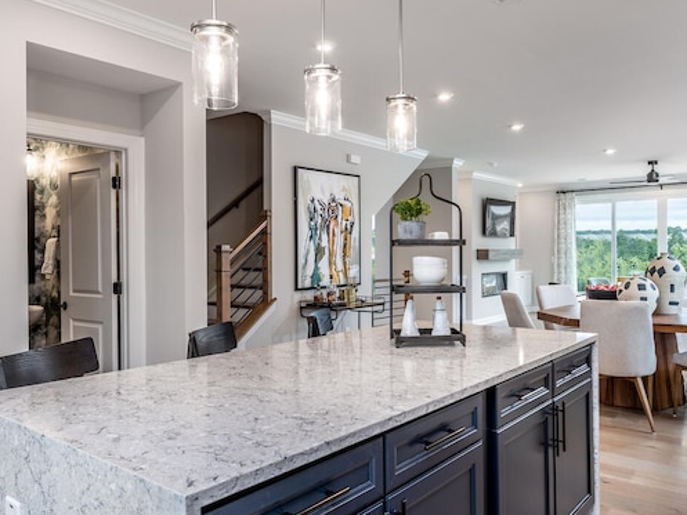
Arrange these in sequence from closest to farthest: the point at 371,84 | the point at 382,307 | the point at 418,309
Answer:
the point at 371,84
the point at 382,307
the point at 418,309

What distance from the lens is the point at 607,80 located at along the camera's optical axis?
13.9 ft

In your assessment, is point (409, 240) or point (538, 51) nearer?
point (409, 240)

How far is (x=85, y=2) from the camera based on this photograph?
301 centimetres

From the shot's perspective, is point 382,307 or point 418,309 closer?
point 382,307

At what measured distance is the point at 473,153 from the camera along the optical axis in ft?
24.6

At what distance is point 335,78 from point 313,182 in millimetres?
3353

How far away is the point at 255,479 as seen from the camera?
102 centimetres

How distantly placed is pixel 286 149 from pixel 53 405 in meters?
4.17

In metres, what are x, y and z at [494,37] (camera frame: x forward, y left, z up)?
(3.43, -0.95, 1.39)

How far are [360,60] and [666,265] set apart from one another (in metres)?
3.13

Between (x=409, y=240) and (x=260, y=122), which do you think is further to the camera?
(x=260, y=122)

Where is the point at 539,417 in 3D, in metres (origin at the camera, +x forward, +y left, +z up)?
(2.06, -0.75, -0.61)

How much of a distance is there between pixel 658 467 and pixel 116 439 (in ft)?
10.6

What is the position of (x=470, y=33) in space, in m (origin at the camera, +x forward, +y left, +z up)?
(3.36, -0.79, 1.38)

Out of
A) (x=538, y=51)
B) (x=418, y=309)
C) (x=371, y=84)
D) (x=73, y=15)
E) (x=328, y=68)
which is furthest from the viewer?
(x=418, y=309)

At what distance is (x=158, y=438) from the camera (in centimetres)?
121

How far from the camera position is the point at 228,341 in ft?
8.79

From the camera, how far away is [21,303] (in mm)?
2881

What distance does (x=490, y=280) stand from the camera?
381 inches

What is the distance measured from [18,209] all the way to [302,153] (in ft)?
10.0

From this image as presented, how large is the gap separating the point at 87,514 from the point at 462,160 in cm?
752

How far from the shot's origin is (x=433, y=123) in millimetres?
5699
